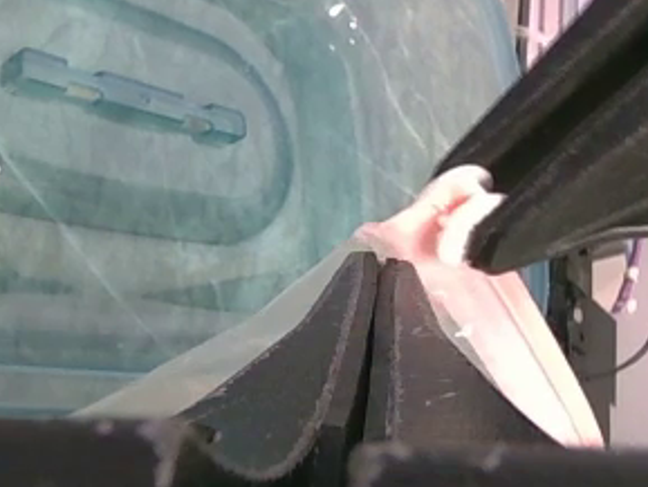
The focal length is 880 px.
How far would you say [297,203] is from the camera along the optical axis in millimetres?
418

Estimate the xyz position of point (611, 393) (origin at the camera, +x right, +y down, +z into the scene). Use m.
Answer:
(0.196, 0.103, 0.592)

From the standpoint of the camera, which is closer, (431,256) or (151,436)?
(151,436)

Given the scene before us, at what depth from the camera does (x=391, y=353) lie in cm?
10.0

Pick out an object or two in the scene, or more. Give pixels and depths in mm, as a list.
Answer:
- pale-pink zipper [445, 218]: 147 mm

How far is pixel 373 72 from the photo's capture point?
0.49 metres

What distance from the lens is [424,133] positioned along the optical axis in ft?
1.68

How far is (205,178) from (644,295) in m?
0.43

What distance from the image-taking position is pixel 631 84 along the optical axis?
0.453 ft

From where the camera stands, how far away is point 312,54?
45.3cm

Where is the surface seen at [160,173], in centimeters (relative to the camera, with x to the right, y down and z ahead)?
(-6.5, -2.9, 36.4)

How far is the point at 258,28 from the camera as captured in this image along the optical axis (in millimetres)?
428

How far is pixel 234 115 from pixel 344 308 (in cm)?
28.7

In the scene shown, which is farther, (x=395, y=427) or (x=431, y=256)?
(x=431, y=256)

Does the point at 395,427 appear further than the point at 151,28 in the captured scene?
No

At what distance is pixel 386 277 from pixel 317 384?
0.04 m

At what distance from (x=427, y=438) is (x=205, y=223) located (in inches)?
12.02

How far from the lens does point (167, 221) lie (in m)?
0.36
